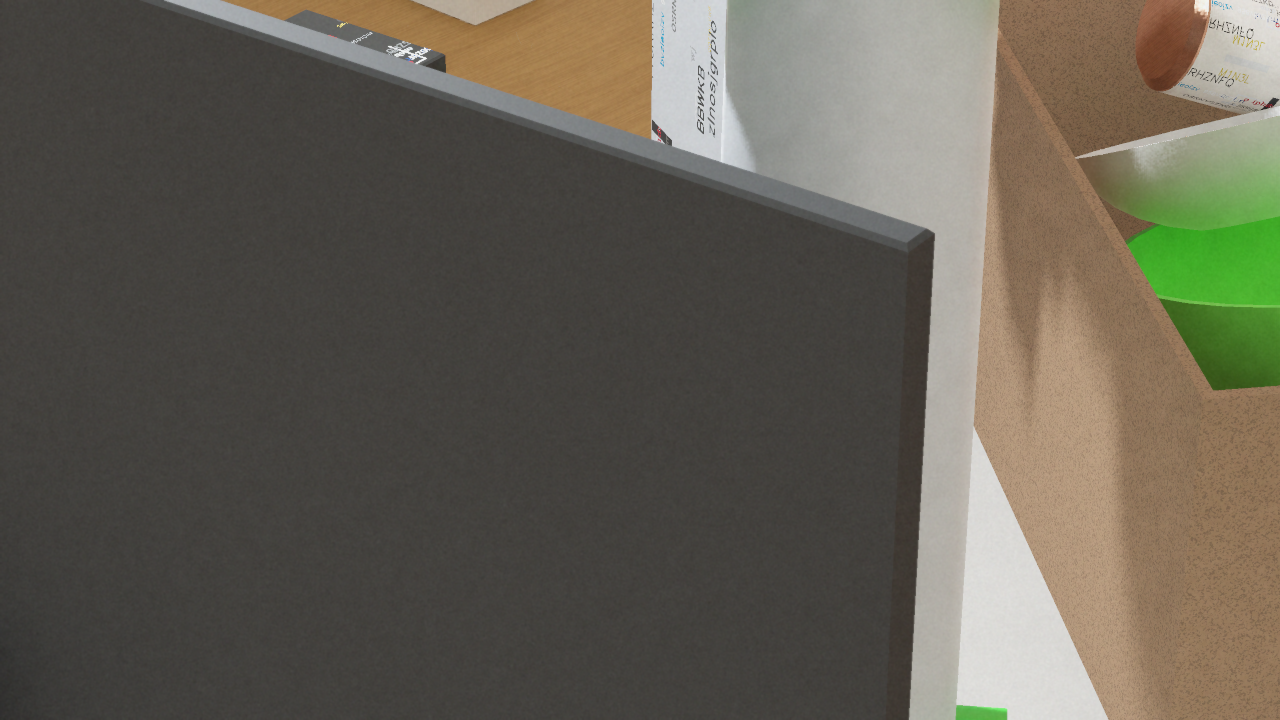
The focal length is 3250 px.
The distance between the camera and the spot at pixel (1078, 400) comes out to one hundred seventeen centimetres.
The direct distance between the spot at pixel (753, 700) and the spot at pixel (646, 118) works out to two hundred sixty-six centimetres.
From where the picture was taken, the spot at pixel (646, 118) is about three hundred twenty-one centimetres away.
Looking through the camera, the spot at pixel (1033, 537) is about one hundred twenty-five centimetres away.
